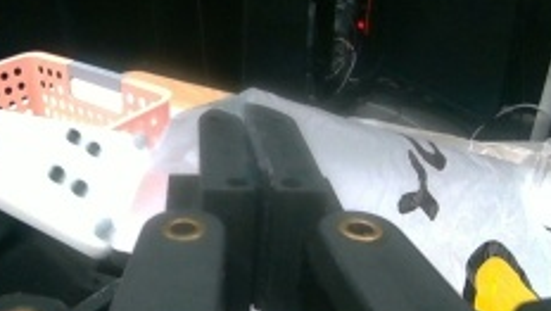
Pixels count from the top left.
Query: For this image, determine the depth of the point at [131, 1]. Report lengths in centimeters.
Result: ~142 cm
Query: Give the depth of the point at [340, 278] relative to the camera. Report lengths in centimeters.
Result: ~7 cm
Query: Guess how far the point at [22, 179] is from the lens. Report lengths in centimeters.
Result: ~12 cm
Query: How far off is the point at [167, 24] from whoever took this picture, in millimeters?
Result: ~1462 mm
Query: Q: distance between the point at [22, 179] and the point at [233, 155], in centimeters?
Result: ~6 cm
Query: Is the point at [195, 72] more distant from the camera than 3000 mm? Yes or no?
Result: no
